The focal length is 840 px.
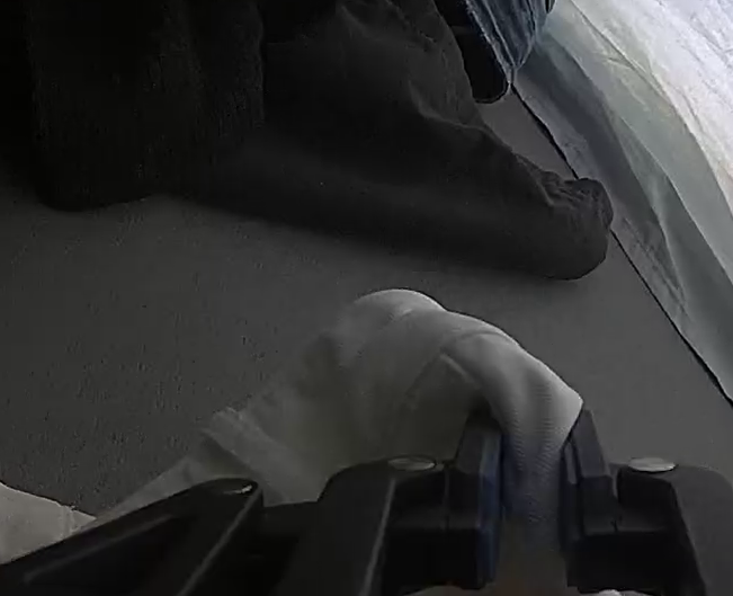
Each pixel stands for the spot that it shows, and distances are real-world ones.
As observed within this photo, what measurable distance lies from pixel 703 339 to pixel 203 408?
258 mm

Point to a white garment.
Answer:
(376, 376)

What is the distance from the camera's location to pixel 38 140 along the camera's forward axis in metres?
0.255

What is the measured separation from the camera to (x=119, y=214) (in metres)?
0.288

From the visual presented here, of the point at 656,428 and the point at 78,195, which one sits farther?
the point at 656,428

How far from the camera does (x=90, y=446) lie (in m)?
0.237

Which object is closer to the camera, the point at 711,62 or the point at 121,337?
the point at 121,337

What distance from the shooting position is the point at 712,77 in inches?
16.20

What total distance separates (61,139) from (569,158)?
0.277 m

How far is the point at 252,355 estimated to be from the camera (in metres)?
0.282

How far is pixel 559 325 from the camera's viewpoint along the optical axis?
1.180 ft

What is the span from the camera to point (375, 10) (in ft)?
1.172

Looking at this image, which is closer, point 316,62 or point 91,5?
point 91,5

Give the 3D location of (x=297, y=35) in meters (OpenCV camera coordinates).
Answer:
(-0.030, -0.104, 0.327)

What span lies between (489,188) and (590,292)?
7.5 centimetres

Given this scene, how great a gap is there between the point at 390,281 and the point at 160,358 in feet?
0.335

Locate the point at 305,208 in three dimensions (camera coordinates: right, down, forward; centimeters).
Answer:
(-2.4, -3.4, 32.2)

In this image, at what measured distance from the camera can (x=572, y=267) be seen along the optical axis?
37.3 centimetres
